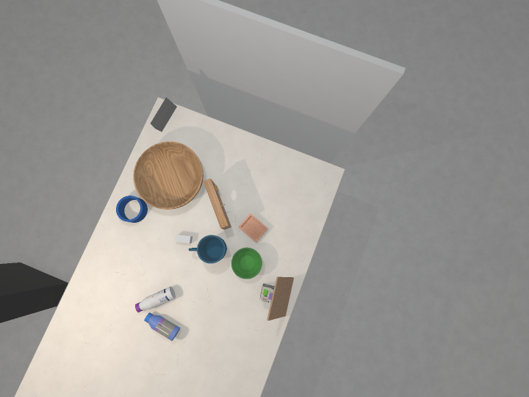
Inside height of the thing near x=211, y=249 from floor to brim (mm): 99
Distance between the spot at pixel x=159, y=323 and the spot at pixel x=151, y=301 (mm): 75
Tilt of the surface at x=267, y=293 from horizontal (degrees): 0
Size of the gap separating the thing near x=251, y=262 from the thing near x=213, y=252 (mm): 26
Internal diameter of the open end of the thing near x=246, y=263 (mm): 101
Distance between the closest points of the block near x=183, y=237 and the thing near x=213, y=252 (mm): 22
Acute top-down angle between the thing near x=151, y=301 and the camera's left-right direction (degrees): 24
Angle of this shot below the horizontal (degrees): 82
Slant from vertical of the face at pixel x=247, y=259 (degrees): 89
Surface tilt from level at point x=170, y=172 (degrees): 0
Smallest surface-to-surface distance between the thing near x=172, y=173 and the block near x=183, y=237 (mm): 89
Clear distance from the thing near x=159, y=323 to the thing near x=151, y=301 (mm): 10
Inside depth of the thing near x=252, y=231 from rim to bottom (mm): 11
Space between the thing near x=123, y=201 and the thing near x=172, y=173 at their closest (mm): 16
